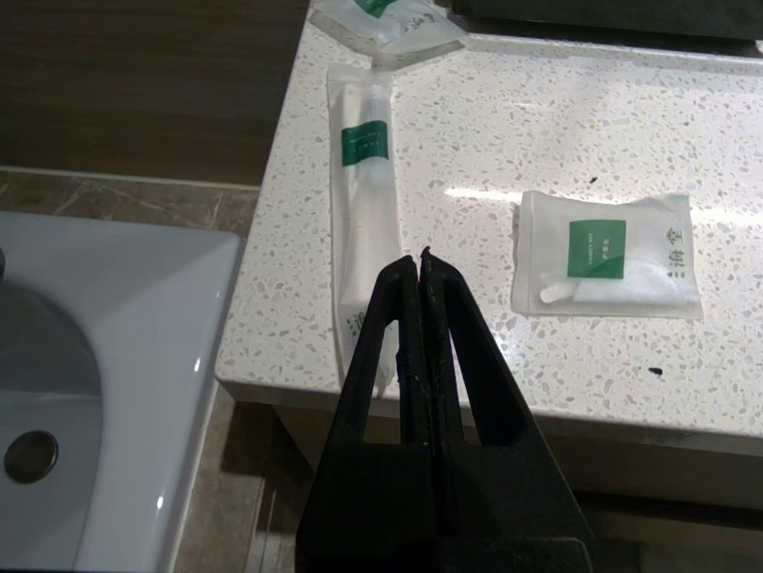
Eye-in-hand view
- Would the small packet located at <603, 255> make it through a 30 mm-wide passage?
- no
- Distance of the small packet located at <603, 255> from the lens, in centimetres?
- Around 26.4 cm.
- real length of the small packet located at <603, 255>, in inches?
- Roughly 3.4 in at its longest.
